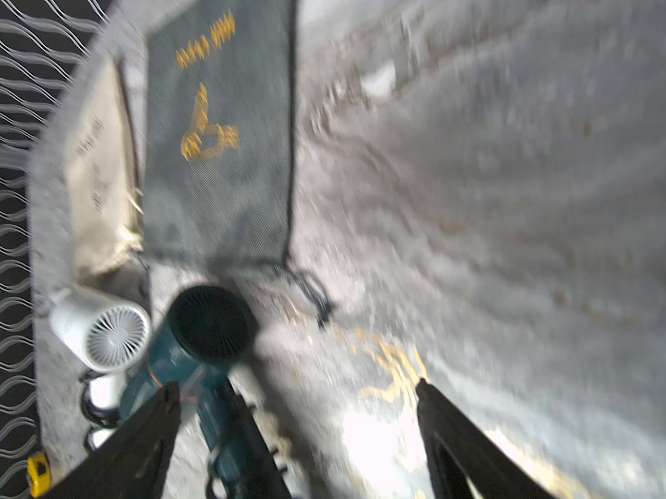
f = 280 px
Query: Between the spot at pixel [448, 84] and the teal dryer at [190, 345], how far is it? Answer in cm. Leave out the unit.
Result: 20.6
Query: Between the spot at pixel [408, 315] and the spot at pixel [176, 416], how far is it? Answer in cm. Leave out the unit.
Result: 12.3
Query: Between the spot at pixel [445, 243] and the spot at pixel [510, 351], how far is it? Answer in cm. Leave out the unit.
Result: 5.5
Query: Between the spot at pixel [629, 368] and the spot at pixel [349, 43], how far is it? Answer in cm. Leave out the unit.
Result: 20.6
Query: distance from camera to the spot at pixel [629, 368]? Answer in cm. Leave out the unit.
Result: 12.6
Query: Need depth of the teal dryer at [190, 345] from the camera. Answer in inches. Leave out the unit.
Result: 6.6
